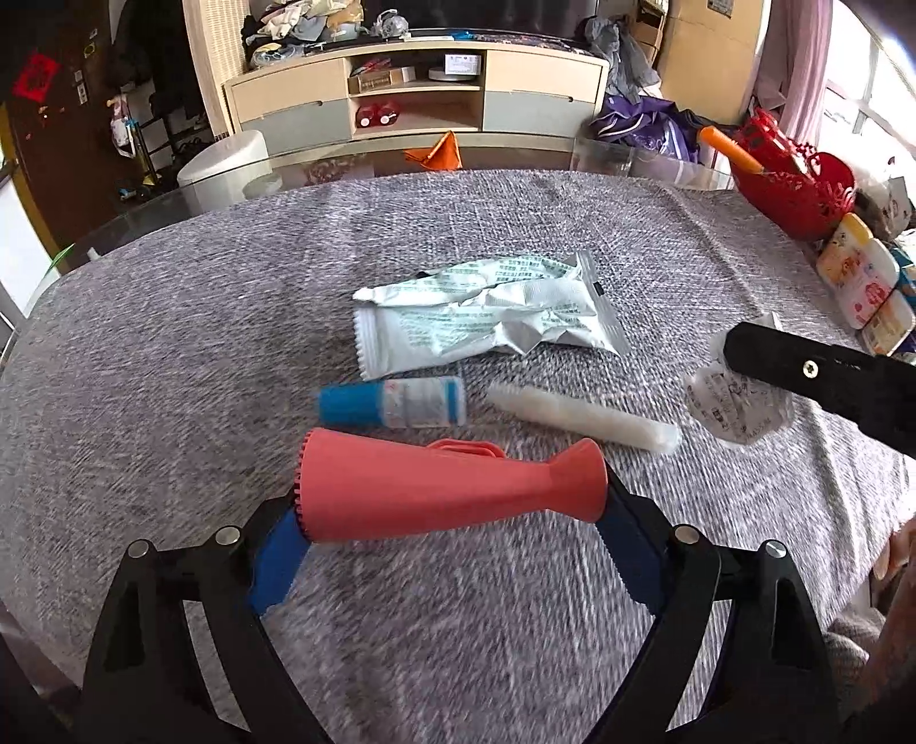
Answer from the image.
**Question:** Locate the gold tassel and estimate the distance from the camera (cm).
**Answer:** not found

**Question:** distance camera the white stool
Measure in cm. Round it. Leave out the unit.
**Answer:** 74

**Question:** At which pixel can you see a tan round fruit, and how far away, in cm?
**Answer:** not in the image

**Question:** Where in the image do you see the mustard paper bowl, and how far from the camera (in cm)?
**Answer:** not found

